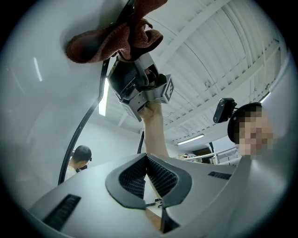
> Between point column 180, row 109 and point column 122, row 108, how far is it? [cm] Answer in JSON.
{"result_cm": 167.2}
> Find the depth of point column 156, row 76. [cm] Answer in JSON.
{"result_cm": 16.7}
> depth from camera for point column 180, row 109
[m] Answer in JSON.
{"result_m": 1.806}
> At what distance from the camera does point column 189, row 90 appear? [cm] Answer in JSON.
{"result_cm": 132.7}
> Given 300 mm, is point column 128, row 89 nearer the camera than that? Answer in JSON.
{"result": true}
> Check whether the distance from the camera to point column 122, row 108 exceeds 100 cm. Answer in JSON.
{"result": true}
